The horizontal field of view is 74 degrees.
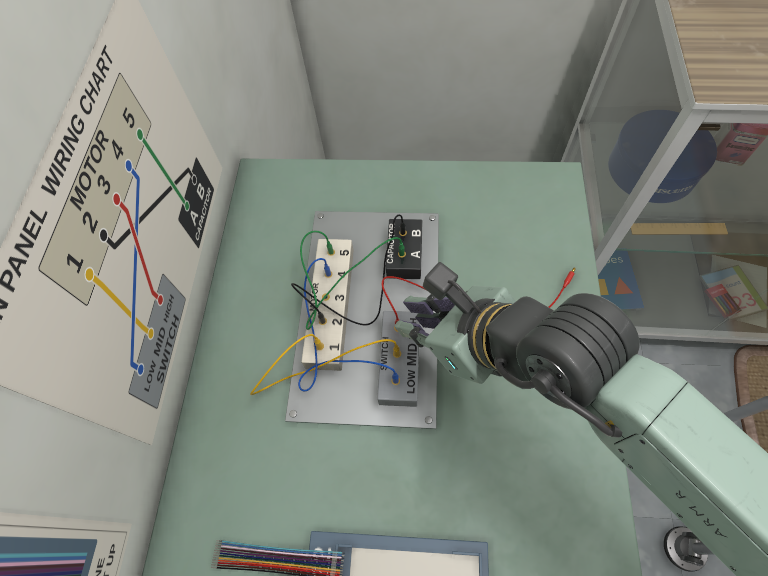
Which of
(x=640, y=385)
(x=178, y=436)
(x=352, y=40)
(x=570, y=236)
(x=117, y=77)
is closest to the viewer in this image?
(x=640, y=385)

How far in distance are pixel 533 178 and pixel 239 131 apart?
1.630ft

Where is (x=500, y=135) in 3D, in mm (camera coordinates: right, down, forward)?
(343, -448, 1503)

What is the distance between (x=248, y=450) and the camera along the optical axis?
0.65m

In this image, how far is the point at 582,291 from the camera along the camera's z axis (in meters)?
0.73

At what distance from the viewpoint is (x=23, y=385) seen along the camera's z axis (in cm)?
40.7

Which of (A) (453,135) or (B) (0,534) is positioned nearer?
(B) (0,534)

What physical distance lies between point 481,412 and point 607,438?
27.8cm

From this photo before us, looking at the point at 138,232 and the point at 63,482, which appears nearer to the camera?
the point at 63,482

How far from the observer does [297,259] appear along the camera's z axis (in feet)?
2.54

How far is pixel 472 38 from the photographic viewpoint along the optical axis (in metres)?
1.22

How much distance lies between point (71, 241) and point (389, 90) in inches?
42.67

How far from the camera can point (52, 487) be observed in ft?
1.46

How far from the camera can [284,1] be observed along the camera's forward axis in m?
1.12

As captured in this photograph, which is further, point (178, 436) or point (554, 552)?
point (178, 436)

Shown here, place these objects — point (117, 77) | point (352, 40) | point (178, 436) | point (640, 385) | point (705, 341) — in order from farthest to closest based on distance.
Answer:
1. point (705, 341)
2. point (352, 40)
3. point (178, 436)
4. point (117, 77)
5. point (640, 385)

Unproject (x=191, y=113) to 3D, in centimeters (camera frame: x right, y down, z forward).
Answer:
(-25.8, -23.4, 68.6)

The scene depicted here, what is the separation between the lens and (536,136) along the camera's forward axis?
149.8cm

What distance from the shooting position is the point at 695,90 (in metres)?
0.71

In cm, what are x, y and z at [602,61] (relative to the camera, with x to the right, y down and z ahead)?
(47.6, -49.3, 111.3)

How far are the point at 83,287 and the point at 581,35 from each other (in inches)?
47.08

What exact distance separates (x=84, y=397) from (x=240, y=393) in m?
0.22

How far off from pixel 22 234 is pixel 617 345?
1.517ft
